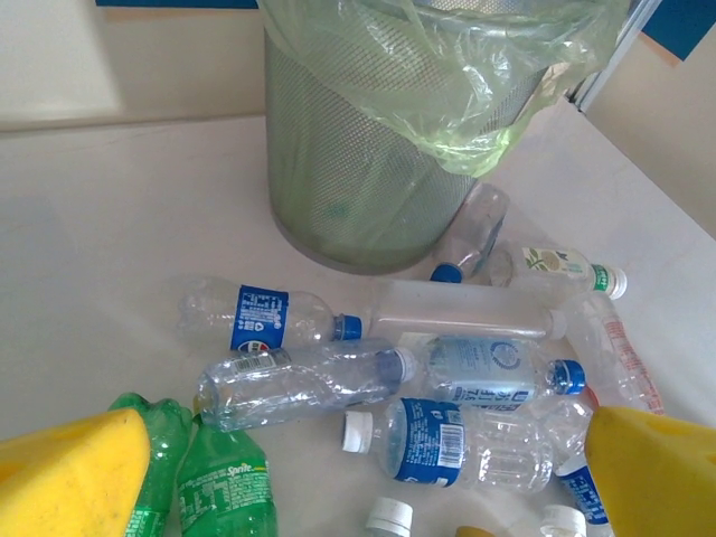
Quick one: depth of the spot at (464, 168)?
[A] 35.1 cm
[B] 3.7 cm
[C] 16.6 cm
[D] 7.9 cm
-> [A] 35.1 cm
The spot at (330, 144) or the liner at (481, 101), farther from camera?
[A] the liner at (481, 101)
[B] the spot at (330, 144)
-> [B] the spot at (330, 144)
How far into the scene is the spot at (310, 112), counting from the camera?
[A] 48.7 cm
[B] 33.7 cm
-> [B] 33.7 cm
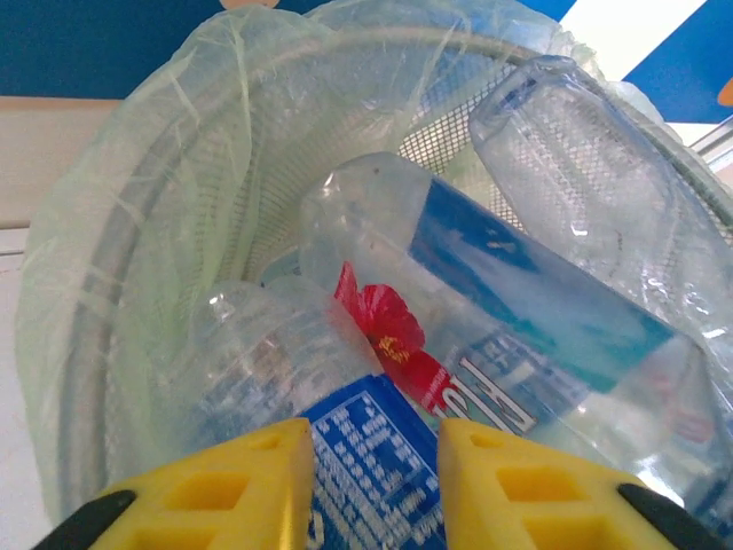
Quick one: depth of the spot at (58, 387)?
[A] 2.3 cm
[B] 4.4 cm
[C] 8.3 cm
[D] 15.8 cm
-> [C] 8.3 cm
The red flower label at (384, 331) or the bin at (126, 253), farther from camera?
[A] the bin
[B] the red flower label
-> [B] the red flower label
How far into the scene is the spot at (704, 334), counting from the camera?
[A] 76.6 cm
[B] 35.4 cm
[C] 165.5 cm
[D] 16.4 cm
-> [D] 16.4 cm
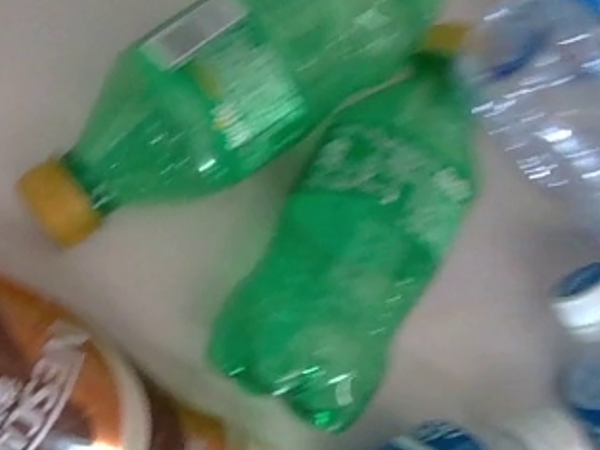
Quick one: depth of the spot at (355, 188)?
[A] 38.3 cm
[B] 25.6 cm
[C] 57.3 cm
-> [B] 25.6 cm
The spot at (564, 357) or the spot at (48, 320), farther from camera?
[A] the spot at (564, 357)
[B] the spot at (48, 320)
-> [A] the spot at (564, 357)
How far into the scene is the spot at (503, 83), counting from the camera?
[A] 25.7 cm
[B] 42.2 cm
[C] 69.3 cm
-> [A] 25.7 cm
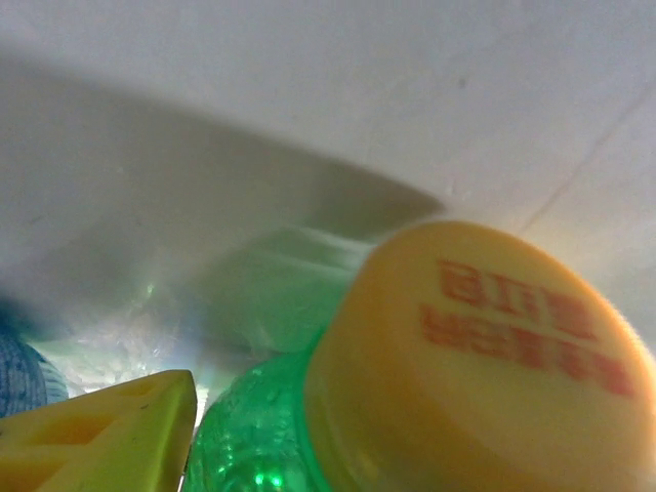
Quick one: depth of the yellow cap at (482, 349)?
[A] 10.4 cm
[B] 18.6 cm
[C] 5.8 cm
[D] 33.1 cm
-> [C] 5.8 cm
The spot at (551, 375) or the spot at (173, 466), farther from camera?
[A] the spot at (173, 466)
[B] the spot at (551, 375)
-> [A] the spot at (173, 466)
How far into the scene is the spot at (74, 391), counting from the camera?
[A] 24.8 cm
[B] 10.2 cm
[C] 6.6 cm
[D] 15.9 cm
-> [D] 15.9 cm
